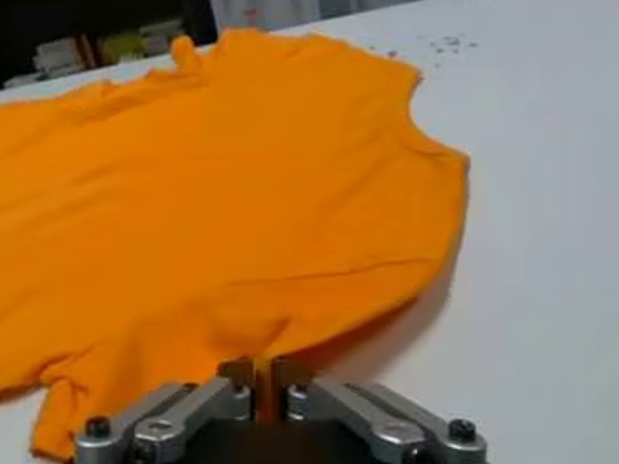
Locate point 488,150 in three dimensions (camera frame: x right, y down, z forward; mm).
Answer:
(110, -51, 363)

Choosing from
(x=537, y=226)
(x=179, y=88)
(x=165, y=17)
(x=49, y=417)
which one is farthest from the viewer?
(x=165, y=17)

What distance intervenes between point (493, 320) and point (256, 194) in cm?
17.1

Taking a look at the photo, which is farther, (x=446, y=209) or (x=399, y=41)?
(x=399, y=41)

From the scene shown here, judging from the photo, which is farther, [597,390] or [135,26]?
[135,26]

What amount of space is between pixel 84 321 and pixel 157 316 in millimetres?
48

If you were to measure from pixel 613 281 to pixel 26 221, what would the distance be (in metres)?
0.358

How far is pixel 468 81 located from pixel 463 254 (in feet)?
0.693

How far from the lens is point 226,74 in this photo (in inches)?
21.48

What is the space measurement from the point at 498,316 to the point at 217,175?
0.705 feet

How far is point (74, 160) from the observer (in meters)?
0.446

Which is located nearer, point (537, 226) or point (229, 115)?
point (537, 226)

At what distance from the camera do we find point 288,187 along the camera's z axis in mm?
360

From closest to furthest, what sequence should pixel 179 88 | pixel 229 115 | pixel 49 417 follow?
pixel 49 417 → pixel 229 115 → pixel 179 88

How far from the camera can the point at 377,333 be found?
0.828ft

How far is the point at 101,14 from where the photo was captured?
183.9 cm

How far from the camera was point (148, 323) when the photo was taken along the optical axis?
259 mm

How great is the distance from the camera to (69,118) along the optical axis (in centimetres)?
52.0

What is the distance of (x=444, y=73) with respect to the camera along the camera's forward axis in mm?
469

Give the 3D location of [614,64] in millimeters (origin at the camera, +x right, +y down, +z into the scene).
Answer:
(218, -121, 431)

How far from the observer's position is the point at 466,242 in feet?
0.968

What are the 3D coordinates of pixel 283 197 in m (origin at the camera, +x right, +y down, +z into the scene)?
(-0.018, -0.022, 0.352)

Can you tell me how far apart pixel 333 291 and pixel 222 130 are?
0.228 metres
